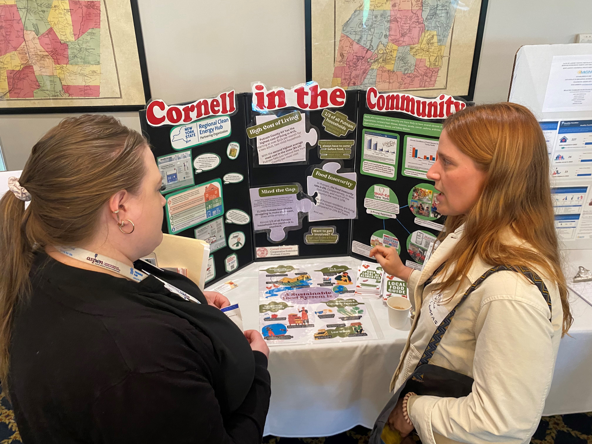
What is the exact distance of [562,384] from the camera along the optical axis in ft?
5.01

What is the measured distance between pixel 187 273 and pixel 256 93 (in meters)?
0.75

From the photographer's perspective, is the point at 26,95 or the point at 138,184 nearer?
the point at 138,184

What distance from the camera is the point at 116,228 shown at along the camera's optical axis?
76 centimetres

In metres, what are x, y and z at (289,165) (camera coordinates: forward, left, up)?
(1.69, 0.03, 0.25)

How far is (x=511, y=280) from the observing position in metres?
0.80

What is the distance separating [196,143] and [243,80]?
0.72 m

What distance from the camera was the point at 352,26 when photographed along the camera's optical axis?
74.9 inches

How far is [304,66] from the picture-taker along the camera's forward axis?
2.02m

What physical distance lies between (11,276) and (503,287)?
0.97 meters

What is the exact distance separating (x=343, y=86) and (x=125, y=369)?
1782 mm

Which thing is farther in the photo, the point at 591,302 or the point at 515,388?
the point at 591,302

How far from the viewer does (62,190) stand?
0.71 meters

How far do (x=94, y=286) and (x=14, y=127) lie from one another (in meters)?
1.95

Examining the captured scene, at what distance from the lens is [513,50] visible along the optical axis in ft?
6.60

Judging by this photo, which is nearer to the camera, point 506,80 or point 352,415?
point 352,415

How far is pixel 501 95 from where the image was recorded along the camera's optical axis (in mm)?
2125

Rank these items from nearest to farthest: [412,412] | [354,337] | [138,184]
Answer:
[138,184] → [412,412] → [354,337]

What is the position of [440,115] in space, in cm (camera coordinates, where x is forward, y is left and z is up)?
(146, -54, 40)

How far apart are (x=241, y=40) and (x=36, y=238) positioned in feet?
5.08

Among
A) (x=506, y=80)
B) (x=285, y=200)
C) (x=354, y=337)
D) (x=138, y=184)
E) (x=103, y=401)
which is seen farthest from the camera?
(x=506, y=80)

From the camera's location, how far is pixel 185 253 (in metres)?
1.32

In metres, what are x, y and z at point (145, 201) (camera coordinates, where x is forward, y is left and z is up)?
(0.79, 0.31, 0.04)
